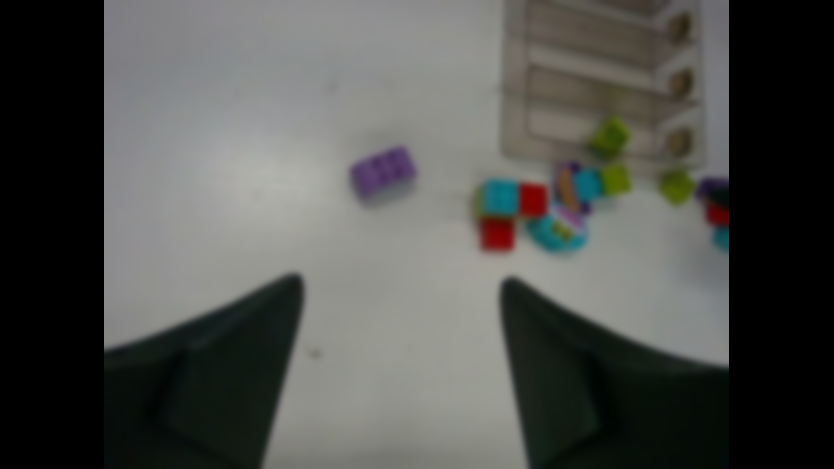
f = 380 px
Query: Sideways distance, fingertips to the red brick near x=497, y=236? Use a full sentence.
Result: The horizontal offset in the image from the tool tip to the red brick near x=497, y=236 is 9.4 cm right.
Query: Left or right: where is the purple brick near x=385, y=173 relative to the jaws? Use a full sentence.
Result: In the photo, the purple brick near x=385, y=173 is found to the left of the gripper.
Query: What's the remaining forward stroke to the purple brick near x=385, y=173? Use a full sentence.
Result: Along the tool axis, the purple brick near x=385, y=173 sits beyond the tool tip by 19.6 cm.
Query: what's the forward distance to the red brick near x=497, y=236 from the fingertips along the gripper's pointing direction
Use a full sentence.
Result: Along where the gripper points, the separation between its tips and the red brick near x=497, y=236 is 18.1 cm.
